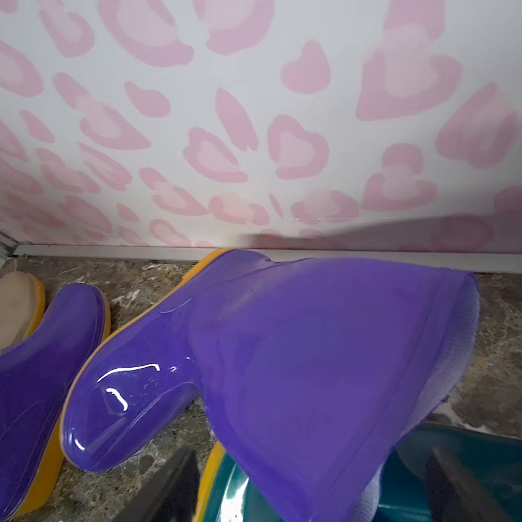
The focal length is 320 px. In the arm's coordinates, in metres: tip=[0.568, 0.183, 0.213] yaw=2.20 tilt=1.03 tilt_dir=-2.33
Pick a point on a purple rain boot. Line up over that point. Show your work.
Purple rain boot: at (323, 352)
Where the gripper would land: (347, 473)
Error right in the image ≈ -0.012 m
Error up in the image ≈ 0.055 m
Image right, in the arm's axes = (cos(yaw), sin(yaw)) = (cos(2.20), sin(2.20)) = (-0.589, 0.808)
Image up, in the arm's axes = (-sin(yaw), cos(yaw)) = (-0.808, -0.589)
Move = error right × image right + error up × image up = -0.012 × (-0.589, 0.808) + 0.055 × (-0.808, -0.589) = (-0.037, -0.042) m
Goal = tip + move = (0.568, 0.183) + (-0.037, -0.042) = (0.531, 0.141) m
Length of the move = √((-0.037)² + (-0.042)²) = 0.056 m
Lined up before moving (within 0.02 m)? 0.056 ≥ 0.02, so no
